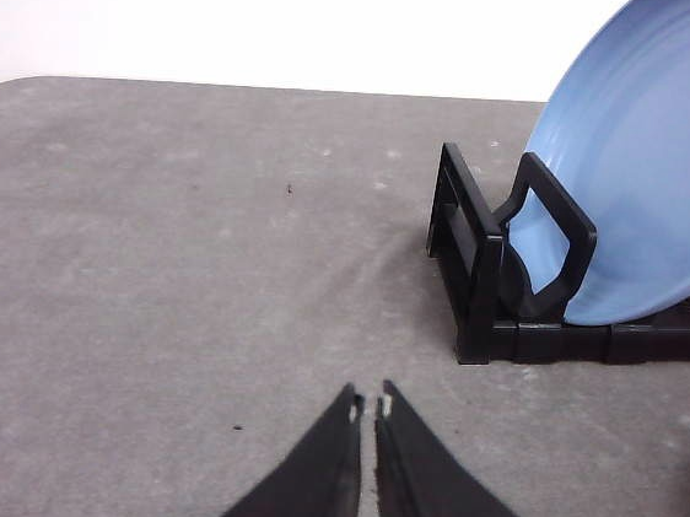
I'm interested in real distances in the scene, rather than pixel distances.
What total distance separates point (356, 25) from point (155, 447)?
1.835 ft

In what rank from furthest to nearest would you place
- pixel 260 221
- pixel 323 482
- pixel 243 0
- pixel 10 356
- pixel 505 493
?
pixel 243 0 > pixel 260 221 > pixel 10 356 > pixel 505 493 > pixel 323 482

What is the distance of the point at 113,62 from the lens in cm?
69.0

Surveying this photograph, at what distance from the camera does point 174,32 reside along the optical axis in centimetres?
67.1

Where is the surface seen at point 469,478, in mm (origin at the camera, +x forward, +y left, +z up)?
(84, -19, -34)

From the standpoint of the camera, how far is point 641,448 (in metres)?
0.252

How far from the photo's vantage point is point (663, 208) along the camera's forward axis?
0.283 meters

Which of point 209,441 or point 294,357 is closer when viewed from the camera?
point 209,441

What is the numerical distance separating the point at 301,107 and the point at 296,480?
601mm

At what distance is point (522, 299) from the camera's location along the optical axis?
30.3 centimetres

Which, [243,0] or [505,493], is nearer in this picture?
[505,493]

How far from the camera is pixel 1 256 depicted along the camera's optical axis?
364 millimetres

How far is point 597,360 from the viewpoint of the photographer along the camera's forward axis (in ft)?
0.988

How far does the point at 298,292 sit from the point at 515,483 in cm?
16.7

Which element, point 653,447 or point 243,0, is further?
point 243,0

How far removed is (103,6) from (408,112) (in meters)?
0.368

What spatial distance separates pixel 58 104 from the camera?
0.609 metres

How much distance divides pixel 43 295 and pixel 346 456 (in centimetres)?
29.7

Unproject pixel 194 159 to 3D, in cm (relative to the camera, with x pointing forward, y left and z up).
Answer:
(50.9, 13.4, 8.9)

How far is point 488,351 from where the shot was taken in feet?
0.963

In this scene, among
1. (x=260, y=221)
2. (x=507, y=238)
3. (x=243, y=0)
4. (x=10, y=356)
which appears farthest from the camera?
(x=243, y=0)

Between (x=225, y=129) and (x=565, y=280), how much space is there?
0.400m

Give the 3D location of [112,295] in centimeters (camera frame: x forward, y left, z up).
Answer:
(33.4, 13.6, -2.2)
